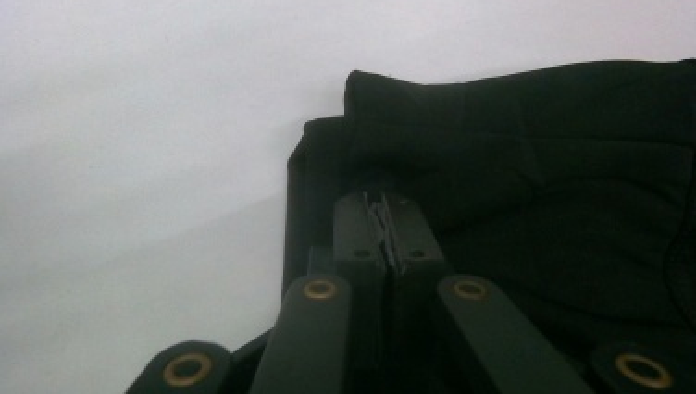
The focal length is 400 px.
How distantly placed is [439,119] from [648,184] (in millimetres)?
79

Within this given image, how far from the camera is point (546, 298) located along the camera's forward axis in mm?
106

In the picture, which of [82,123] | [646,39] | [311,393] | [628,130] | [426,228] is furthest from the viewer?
[646,39]

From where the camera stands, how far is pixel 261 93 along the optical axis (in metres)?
0.127

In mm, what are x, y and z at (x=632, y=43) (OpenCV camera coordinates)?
(122, -66, 177)

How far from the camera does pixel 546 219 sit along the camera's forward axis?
0.121m

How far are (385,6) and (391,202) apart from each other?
9.4cm

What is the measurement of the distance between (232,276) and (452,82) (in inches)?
3.80

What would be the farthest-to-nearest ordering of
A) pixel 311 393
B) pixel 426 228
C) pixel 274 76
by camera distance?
pixel 274 76
pixel 426 228
pixel 311 393

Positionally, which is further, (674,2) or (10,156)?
(674,2)

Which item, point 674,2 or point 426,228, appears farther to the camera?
point 674,2

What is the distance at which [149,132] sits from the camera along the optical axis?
0.114 meters

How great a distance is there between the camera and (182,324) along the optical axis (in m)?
0.096

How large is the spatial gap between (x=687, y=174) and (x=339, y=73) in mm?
127

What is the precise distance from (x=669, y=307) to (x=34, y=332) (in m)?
0.163

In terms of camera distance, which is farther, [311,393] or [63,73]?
[63,73]

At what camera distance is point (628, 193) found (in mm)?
137

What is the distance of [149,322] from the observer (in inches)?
3.72

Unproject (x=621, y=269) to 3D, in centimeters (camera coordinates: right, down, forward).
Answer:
(7.9, 2.1, 11.8)

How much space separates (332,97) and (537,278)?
0.079m

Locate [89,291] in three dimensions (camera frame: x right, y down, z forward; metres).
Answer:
(-0.063, 0.023, 0.094)

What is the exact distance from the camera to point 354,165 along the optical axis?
107 mm

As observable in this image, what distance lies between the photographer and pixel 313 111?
0.403ft
